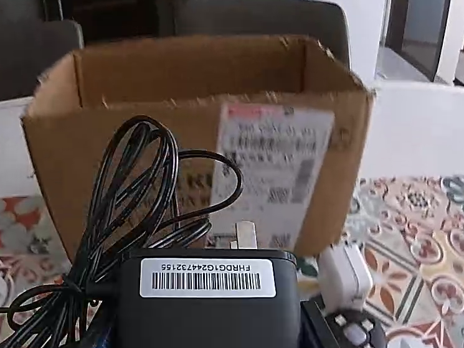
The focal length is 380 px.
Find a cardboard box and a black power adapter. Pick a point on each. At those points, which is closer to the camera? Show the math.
Cardboard box: at (179, 80), depth ~ 35.4 cm
Black power adapter: at (210, 324), depth ~ 9.7 cm
Depths: 9.7 < 35.4
Closer: black power adapter
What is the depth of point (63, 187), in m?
0.255
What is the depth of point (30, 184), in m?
0.426
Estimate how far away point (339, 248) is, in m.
0.280
